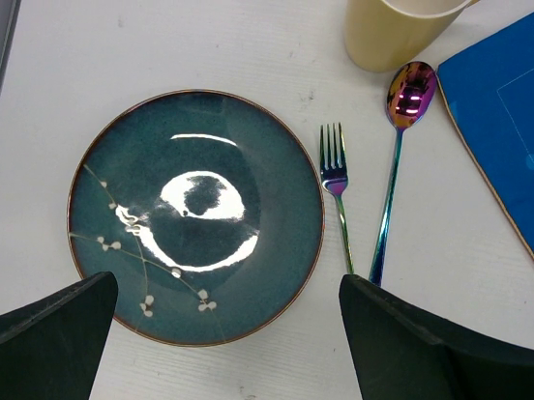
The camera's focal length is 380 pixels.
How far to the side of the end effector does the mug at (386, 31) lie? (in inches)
Estimate: 4 inches to the right.

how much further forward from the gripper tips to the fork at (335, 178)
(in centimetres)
About 17 centimetres along the axis.

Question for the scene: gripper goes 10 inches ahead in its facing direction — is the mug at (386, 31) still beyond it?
no

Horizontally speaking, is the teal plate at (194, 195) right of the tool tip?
no

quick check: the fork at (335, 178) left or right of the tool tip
Right, as far as I can tell.

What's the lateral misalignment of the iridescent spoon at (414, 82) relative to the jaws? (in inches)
Just about 6 inches to the right.

